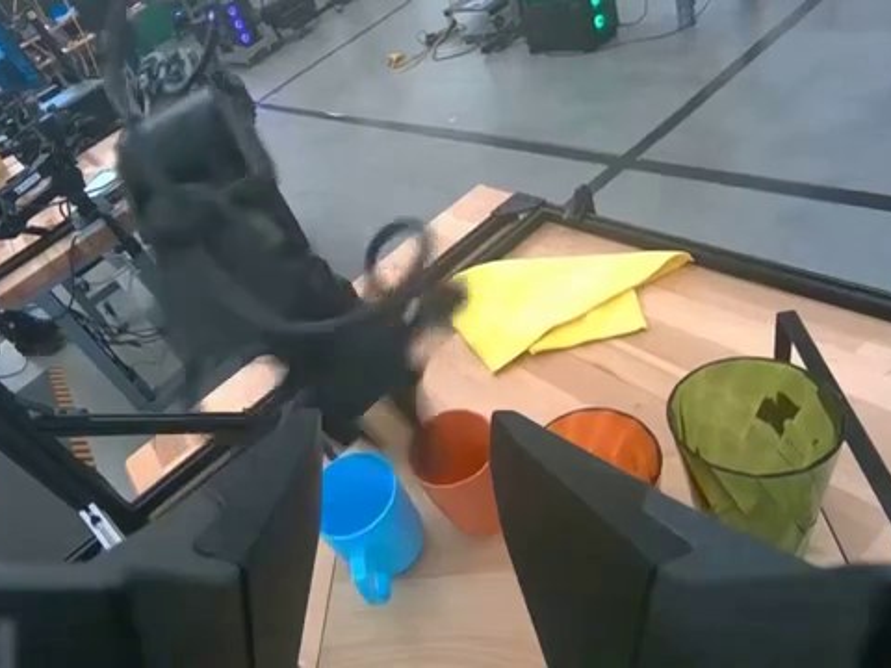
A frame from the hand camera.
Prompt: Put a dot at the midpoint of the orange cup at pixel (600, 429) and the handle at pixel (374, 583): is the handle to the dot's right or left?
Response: left

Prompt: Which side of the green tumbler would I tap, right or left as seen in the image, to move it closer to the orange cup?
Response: right

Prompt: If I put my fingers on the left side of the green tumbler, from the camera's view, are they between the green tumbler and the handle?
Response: yes

